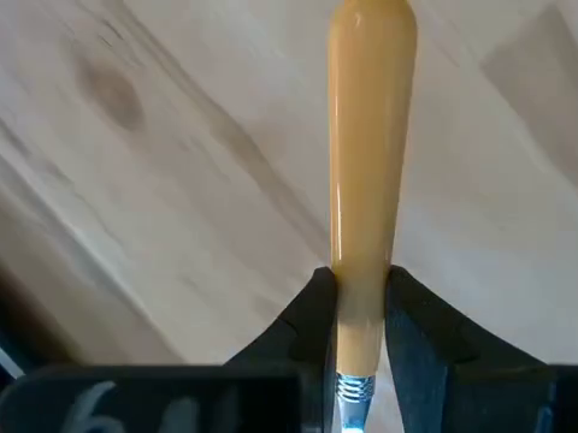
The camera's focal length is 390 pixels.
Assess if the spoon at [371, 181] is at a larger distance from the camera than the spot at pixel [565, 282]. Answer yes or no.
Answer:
no
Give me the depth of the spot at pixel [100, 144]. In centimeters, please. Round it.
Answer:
~19 cm
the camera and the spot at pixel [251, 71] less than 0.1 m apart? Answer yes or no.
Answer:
no
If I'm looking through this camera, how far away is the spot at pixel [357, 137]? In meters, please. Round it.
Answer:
~0.08 m
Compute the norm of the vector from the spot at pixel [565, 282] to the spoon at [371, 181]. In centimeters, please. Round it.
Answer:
~12 cm
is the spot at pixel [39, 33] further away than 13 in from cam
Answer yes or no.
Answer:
no
